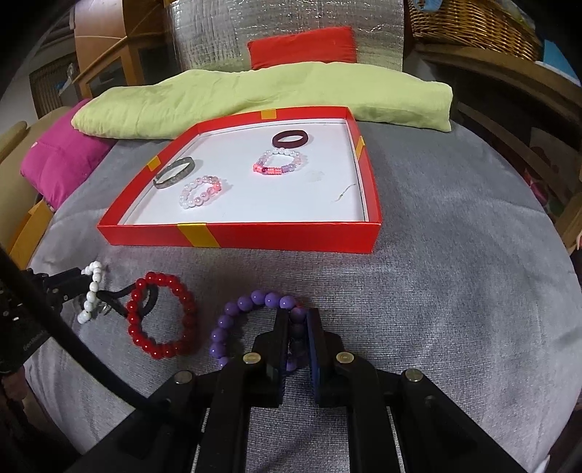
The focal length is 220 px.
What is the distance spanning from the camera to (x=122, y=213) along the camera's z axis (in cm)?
20.2

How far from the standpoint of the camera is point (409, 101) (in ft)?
0.930

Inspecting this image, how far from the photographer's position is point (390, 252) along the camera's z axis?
0.154 metres

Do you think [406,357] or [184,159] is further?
[184,159]

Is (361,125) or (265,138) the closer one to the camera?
(265,138)

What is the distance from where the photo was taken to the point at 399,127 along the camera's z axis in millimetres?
324

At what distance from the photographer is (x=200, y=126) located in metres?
0.326

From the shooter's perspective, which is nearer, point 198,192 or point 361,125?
point 198,192

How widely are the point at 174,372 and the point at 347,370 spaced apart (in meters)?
0.107

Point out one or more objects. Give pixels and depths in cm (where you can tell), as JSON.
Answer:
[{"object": "purple bead bracelet", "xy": [232, 327]}, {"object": "shallow red box", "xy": [291, 237], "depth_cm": 14.8}]

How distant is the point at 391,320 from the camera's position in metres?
0.122

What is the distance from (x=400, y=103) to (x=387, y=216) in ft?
0.906

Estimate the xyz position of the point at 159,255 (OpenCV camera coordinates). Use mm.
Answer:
(-118, -1, 170)

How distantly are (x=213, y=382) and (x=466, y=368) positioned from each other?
0.461 feet

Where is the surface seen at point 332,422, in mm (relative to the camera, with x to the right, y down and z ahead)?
(19, 87, 92)

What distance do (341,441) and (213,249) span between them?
15.8 cm

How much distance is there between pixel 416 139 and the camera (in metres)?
0.291

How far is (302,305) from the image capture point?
133mm
